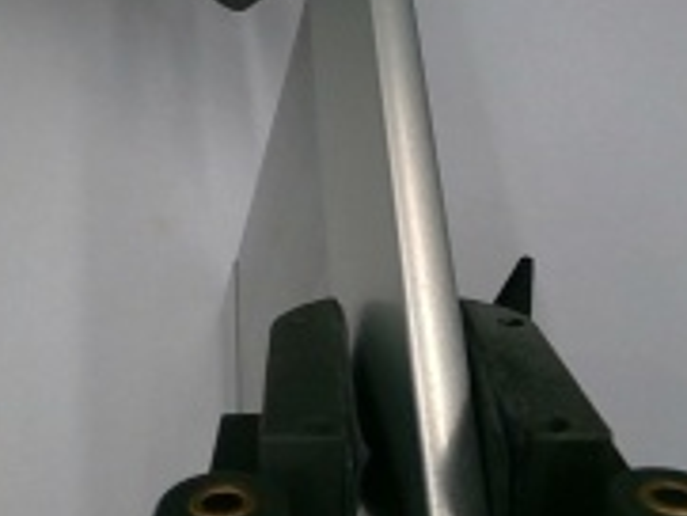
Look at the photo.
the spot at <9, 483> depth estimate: 225 mm
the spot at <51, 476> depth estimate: 227 mm
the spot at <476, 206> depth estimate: 276 mm
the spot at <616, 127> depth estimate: 294 mm
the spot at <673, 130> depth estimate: 295 mm
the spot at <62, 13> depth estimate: 306 mm
